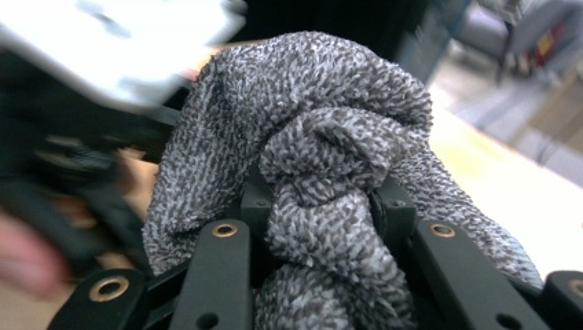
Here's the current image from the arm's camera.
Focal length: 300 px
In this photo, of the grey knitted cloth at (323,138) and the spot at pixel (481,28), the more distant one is the spot at pixel (481,28).
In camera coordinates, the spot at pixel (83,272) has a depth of 4 inches.
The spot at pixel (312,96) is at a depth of 3 inches.
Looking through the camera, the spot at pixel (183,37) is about 3 inches away.
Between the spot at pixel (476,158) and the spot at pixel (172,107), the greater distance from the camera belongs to the spot at pixel (476,158).
